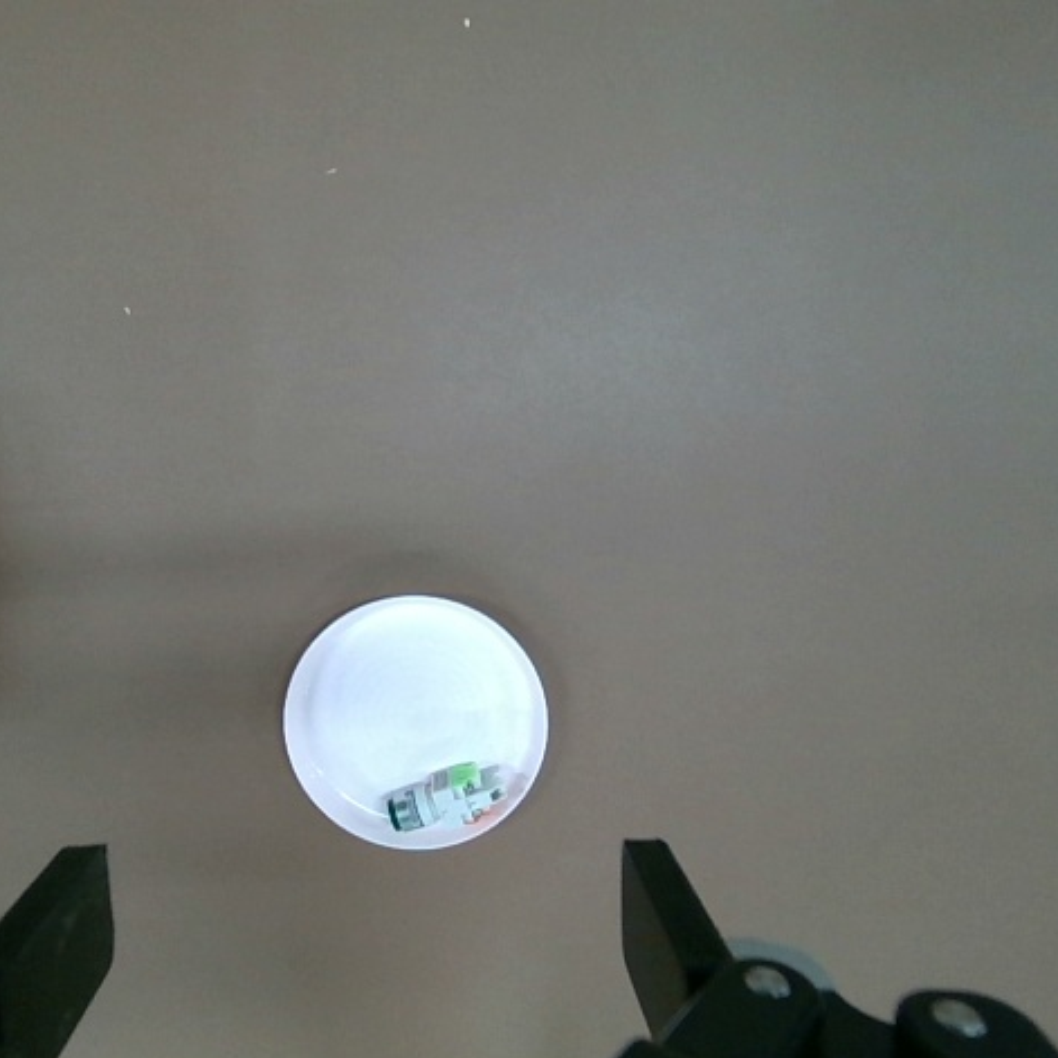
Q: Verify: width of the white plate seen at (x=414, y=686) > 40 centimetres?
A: no
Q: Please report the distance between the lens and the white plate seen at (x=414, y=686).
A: 61.9 centimetres
